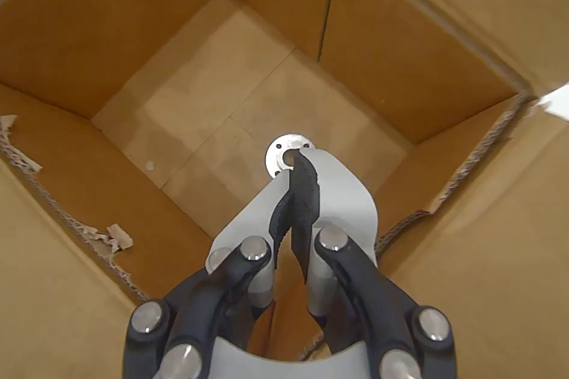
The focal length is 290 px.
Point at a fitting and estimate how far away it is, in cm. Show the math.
Position in the image: (284, 152)
Edge pixels: (267, 169), (302, 135)
Span in the image = sqrt((302 - 267)^2 + (169 - 135)^2) = 49 px
Physical span: about 5.2 cm
Distance = focal length * physical span / span in the image = 290 * 5.2 / 49 = 30.8 cm
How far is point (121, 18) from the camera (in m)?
0.261
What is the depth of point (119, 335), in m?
0.143
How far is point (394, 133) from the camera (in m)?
0.315
